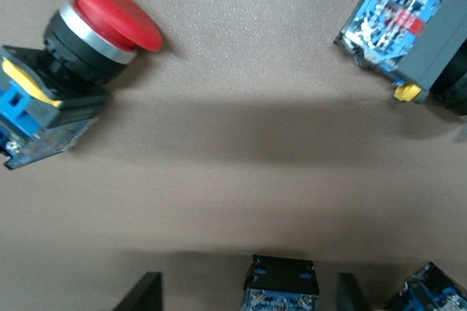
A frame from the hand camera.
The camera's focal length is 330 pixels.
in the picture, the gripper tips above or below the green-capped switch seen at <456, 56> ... below
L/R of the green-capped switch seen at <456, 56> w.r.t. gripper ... right
